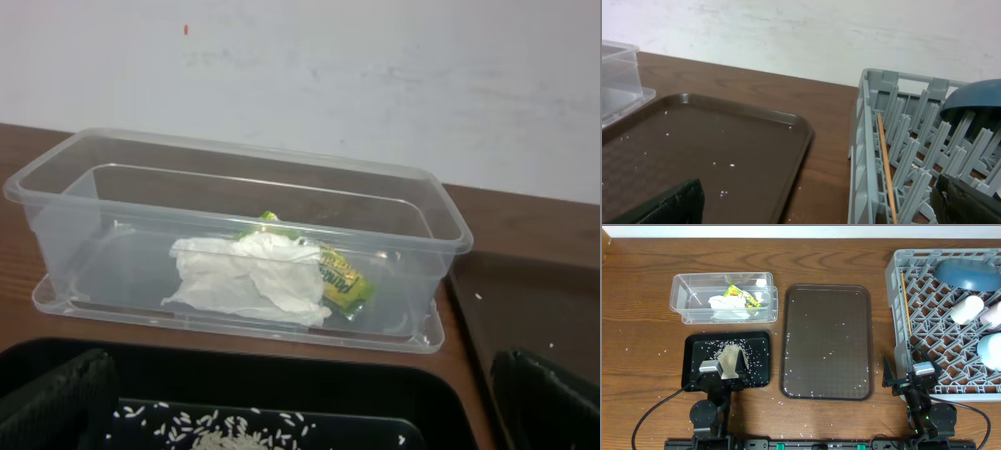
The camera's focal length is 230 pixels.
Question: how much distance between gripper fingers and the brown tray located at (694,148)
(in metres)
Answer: 0.314 m

